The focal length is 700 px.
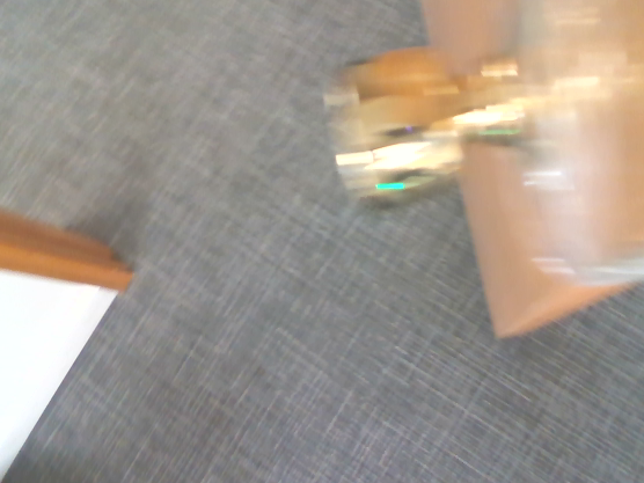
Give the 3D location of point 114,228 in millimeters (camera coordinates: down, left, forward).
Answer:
(-22, 349, 1195)

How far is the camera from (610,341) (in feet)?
3.322

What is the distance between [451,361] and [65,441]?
62.4 centimetres

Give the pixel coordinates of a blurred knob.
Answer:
(399, 132)

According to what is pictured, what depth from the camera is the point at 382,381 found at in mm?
1064

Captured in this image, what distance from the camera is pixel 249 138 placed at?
1176mm

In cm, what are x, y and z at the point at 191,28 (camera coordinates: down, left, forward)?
(-37.4, 22.8, 123.9)

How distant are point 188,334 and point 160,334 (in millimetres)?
47

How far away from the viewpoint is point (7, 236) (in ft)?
2.926

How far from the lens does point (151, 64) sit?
1241 mm

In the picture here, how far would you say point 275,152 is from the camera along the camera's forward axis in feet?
3.815

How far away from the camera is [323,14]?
119.5 centimetres

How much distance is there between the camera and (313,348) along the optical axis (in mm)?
1093

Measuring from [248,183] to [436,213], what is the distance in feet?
1.025

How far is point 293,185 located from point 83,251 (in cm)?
33.7
